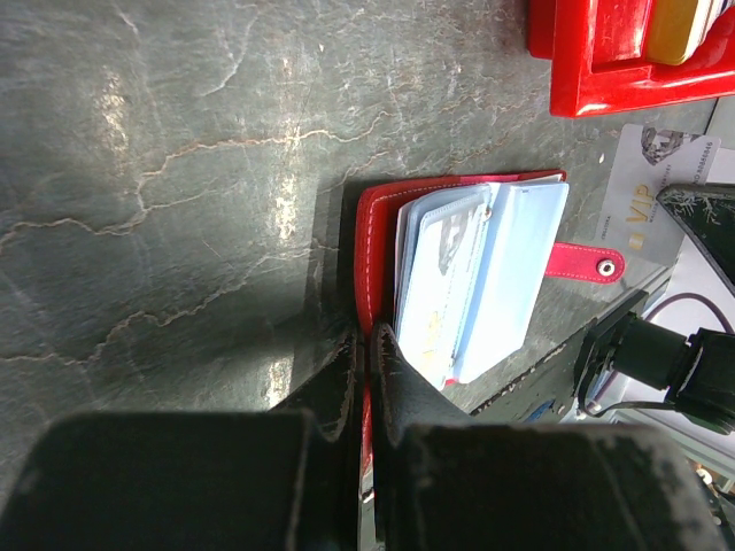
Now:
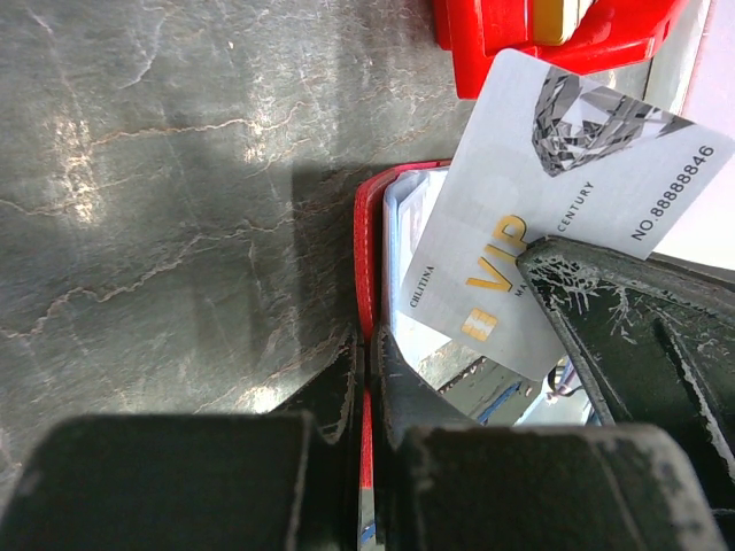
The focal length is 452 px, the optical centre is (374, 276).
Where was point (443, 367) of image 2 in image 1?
[485, 386]
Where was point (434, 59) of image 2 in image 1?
[522, 66]
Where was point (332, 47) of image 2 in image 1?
[423, 52]
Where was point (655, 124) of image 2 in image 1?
out of view
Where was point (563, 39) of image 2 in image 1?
[684, 57]
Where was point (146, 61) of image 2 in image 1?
[232, 65]
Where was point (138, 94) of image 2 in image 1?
[220, 102]
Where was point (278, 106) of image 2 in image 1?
[361, 116]
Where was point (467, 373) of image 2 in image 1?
[506, 391]
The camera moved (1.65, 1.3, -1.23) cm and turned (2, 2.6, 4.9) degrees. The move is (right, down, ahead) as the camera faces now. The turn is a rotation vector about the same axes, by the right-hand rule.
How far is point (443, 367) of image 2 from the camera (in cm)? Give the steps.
In image 1: (485, 386)
Lens distortion: small
With the camera's turn undone = (485, 386) rotated by (-2, -2.6, -4.9) degrees = (474, 393)
Shift in x = 474 - 443 = 31 px
Pixels from centre = 474 - 374 = 100 px
Depth = (focal length * move right - pixels from centre * move ahead) / shift = (452 * 1.65 - 100 * (-1.23)) / 31 = (745.8 - (-123)) / 31 = 868.8 / 31 = 28.0 cm
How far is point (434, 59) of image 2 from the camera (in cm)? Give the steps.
In image 1: (522, 66)
Lens distortion: small
With the camera's turn undone = (522, 66) rotated by (-2, -2.6, -4.9) degrees = (480, 77)
Shift in x = 480 - 434 = 46 px
Pixels from centre = 480 - 374 = 106 px
Depth = (focal length * move right - pixels from centre * move ahead) / shift = (452 * 1.65 - 106 * (-1.23)) / 46 = (745.8 - (-130.38)) / 46 = 876.18 / 46 = 19.0 cm
